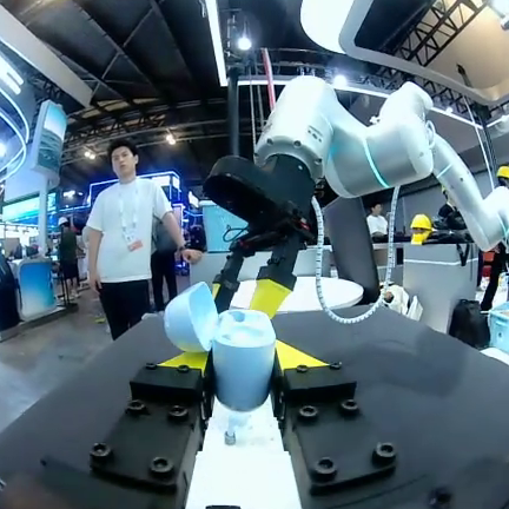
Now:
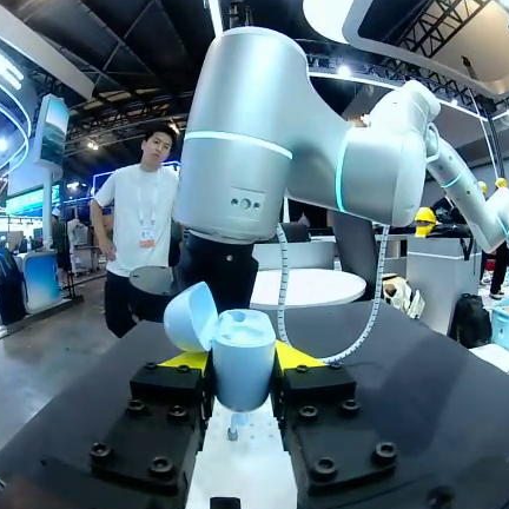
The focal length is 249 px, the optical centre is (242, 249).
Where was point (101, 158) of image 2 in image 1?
[98, 167]
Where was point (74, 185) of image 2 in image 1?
[71, 193]
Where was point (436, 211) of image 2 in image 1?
[432, 218]
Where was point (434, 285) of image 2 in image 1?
[431, 292]
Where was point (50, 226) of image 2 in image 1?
[45, 234]
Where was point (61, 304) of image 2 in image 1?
[56, 312]
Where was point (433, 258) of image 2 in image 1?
[429, 265]
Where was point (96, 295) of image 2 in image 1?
[90, 304]
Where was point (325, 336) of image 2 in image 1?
[325, 337]
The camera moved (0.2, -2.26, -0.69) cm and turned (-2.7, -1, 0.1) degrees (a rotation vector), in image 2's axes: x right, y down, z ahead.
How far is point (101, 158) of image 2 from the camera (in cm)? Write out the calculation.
Match in image 1: (98, 167)
Lens distortion: too large to triangulate
Depth ≈ 553.6 cm
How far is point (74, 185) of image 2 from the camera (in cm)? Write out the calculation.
Match in image 1: (71, 193)
Lens distortion: too large to triangulate
Depth ≈ 540.4 cm
